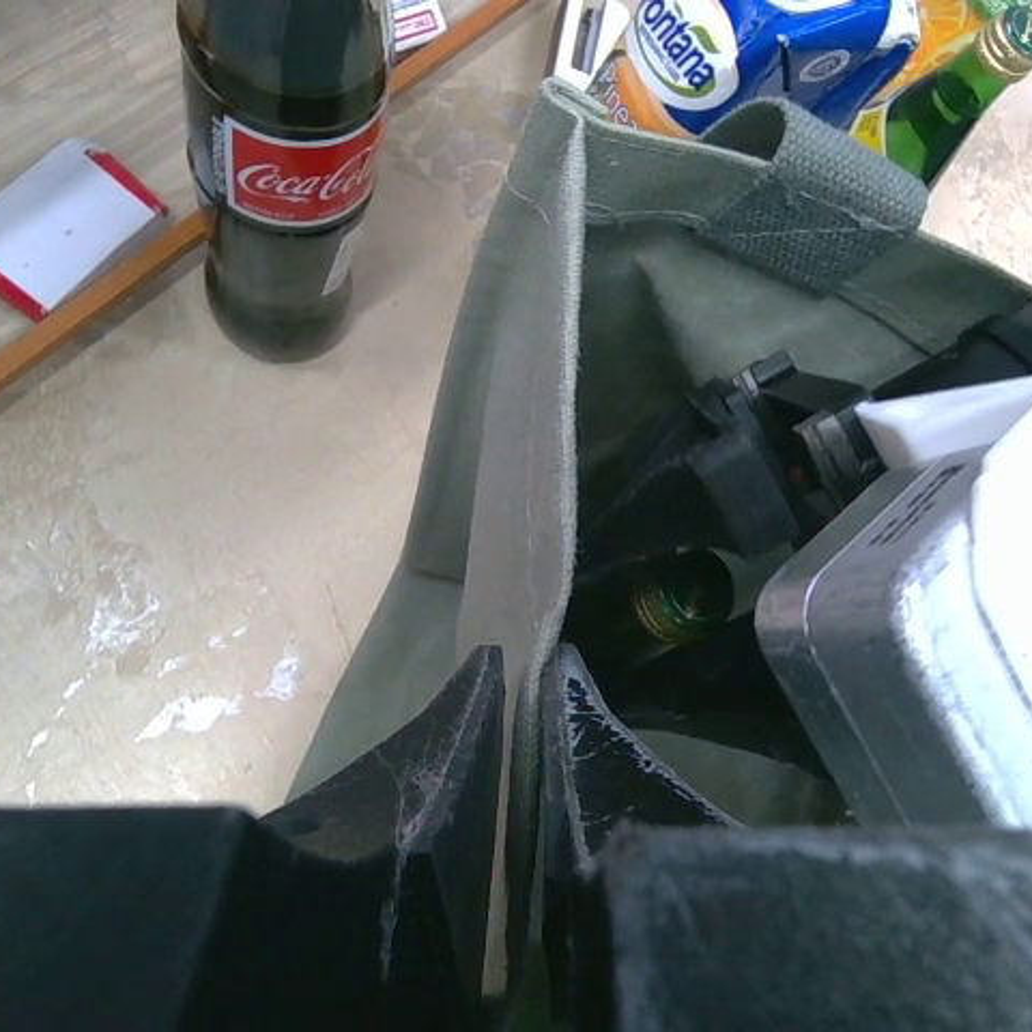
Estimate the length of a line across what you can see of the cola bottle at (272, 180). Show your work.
Real span ≈ 5.8 cm
Endpoints: (196, 180), (373, 180)
Span in the image = 373 - 196 = 177 px
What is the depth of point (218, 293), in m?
0.36
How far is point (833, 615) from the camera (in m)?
0.09
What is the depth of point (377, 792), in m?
0.08
